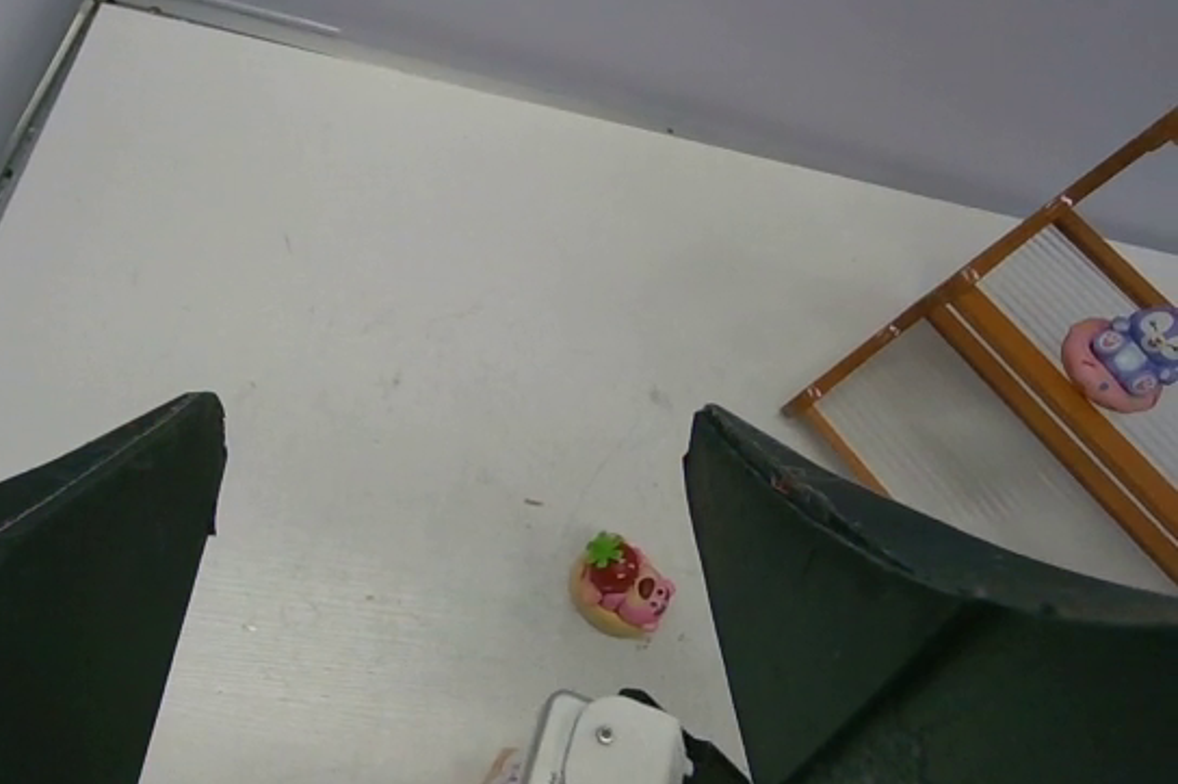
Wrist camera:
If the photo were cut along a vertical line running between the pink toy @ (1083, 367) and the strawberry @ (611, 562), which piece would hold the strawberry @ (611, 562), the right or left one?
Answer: left
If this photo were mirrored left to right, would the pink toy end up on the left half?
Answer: yes
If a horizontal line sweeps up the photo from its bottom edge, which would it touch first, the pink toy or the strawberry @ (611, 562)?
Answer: the strawberry
